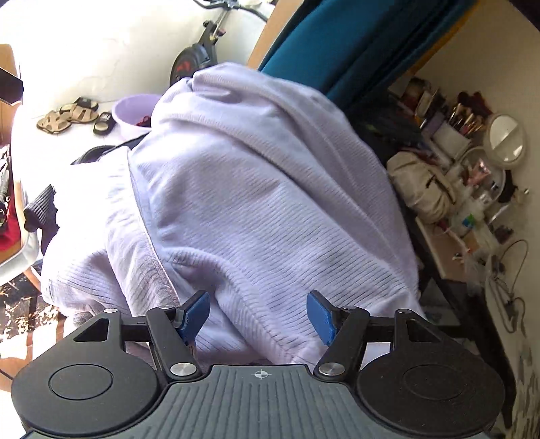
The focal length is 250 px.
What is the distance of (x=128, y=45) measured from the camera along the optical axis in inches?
41.78

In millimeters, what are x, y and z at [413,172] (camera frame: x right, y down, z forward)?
(380, -154, 524)

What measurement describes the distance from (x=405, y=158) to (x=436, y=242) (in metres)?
0.220

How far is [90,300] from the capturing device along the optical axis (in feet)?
0.399

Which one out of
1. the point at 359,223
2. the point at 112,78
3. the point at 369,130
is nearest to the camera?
the point at 359,223

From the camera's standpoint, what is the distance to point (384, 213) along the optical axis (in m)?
0.233

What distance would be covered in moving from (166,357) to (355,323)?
6.1 cm

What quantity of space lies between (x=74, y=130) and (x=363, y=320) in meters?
1.554

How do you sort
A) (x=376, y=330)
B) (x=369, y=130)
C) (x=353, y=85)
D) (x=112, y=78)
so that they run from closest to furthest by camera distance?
(x=376, y=330), (x=353, y=85), (x=369, y=130), (x=112, y=78)

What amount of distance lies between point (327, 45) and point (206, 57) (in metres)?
0.976

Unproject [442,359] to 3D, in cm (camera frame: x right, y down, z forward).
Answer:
(5.1, 3.5, 5.0)

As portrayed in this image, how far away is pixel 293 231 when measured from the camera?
0.499 ft

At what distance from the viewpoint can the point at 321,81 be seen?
414 millimetres

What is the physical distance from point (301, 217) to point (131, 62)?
172.0 cm

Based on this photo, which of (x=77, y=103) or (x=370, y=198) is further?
(x=77, y=103)

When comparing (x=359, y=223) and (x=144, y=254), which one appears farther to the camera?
(x=359, y=223)

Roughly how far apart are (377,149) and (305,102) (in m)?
0.405

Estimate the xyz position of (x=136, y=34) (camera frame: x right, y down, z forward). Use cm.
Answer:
(-74.7, -122.3, 103.2)

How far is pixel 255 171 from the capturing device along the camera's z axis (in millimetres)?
163

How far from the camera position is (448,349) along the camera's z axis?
54mm

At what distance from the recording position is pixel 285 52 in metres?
0.394

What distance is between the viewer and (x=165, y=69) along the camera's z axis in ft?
4.468

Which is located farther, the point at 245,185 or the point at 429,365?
the point at 245,185
